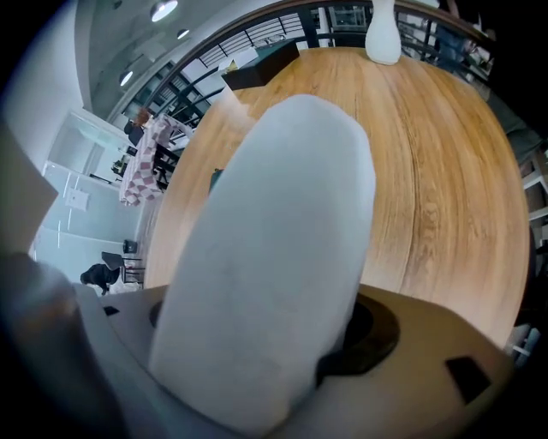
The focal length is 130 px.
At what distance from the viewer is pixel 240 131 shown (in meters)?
0.250

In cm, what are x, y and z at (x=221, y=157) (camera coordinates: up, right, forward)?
(12.5, -10.6, 25.2)

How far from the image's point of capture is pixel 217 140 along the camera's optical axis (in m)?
0.274

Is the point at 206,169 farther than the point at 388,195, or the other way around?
the point at 206,169

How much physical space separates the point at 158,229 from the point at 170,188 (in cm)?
12.3

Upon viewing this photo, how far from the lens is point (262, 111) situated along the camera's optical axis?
0.787 feet

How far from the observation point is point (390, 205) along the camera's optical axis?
0.125 metres

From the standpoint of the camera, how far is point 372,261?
0.123m

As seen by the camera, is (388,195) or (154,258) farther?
(154,258)

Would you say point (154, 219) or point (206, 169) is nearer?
point (206, 169)

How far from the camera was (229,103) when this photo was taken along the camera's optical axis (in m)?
0.307

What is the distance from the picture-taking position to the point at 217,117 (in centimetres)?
30.9

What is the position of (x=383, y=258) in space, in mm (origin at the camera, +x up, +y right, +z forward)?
(-49, 130, 118)

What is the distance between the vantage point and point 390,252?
11.6 cm

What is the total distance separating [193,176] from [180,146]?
236.3 cm

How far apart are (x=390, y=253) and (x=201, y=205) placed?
0.313 meters

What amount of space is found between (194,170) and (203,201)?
10.6cm
